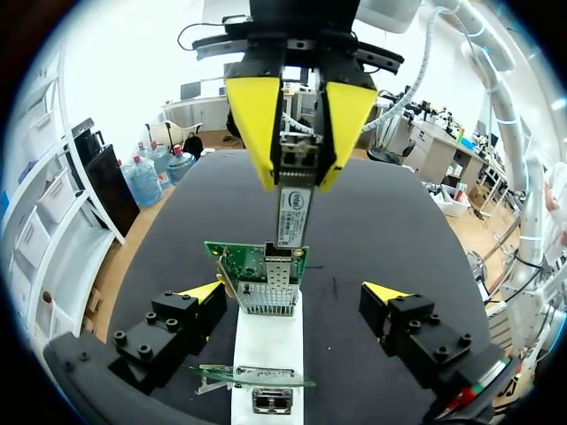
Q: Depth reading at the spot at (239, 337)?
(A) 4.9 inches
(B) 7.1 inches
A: (B)
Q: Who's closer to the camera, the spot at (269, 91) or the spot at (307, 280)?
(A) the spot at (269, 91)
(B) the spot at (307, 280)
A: (A)
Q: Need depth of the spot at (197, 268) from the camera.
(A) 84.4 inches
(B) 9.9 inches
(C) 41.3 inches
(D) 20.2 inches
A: (B)
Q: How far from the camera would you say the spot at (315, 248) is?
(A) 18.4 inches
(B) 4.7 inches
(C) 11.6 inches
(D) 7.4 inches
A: (C)
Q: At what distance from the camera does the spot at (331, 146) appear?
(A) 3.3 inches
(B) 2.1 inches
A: (A)
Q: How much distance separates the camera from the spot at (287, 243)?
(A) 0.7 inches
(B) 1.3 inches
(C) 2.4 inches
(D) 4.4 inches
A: (D)
